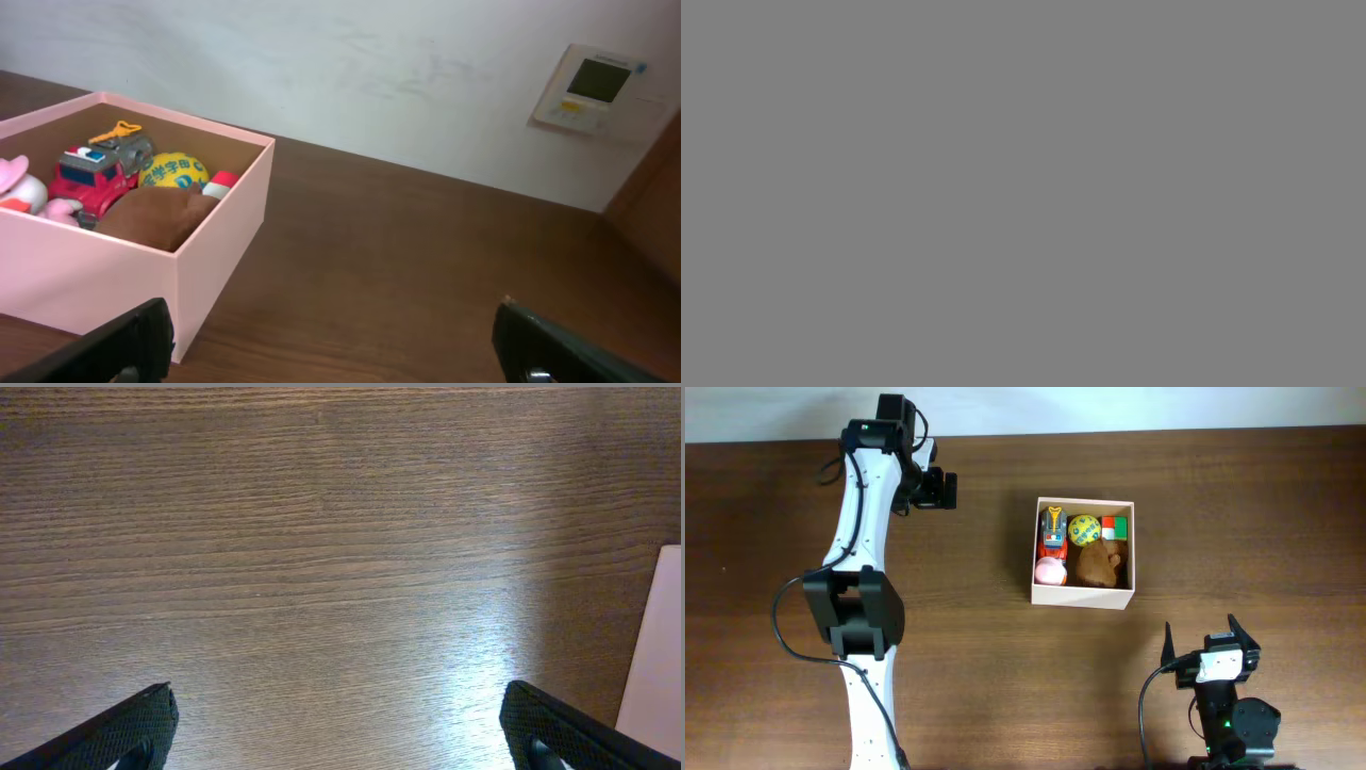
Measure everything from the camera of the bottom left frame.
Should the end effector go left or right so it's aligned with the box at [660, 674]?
Right
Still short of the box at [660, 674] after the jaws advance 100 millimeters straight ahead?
No
